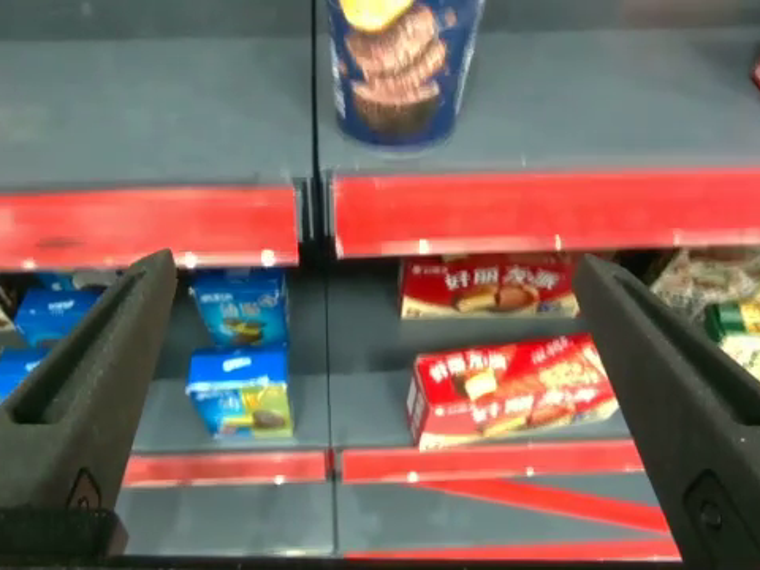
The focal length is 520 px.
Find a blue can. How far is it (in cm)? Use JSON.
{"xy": [401, 48], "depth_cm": 22.2}
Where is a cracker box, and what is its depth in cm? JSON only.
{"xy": [518, 388], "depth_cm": 50.4}
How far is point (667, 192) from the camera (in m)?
0.26
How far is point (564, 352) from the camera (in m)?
0.52
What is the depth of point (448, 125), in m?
0.27
